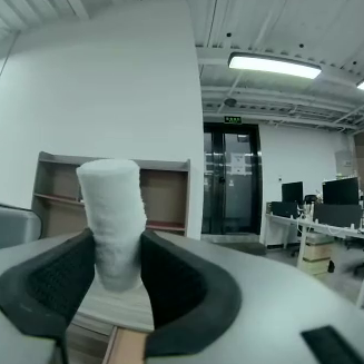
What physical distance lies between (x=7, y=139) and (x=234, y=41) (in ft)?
8.83

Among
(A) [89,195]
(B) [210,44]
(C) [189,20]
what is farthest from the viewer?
(B) [210,44]

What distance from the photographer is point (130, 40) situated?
0.97 m

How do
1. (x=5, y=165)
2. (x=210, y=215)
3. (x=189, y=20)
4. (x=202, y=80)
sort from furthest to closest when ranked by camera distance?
1. (x=210, y=215)
2. (x=202, y=80)
3. (x=189, y=20)
4. (x=5, y=165)

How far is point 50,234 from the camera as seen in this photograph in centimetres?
85.3

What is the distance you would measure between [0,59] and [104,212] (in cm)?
238.5

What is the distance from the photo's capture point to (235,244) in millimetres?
3761

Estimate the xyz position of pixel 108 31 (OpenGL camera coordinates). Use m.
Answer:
(-0.506, 1.235, -0.952)

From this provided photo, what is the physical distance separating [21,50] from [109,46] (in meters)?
1.09

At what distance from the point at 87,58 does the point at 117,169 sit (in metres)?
1.40

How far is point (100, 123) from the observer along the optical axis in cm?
91.3

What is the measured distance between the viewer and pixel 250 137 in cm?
407.7

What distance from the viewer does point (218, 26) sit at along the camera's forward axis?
1497 millimetres

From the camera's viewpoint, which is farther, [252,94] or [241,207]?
[241,207]

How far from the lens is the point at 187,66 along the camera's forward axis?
1.00 meters

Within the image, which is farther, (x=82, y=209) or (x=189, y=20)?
(x=189, y=20)

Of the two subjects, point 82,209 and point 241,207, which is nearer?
point 82,209

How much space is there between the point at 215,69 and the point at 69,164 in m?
2.42

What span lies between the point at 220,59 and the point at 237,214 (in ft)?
10.24

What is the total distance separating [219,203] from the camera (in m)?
3.96

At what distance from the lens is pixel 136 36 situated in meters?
0.98

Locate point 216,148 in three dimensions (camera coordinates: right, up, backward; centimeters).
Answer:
(80.7, 74.1, -399.7)

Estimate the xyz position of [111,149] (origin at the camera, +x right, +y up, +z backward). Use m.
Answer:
(-0.403, 0.184, -0.915)
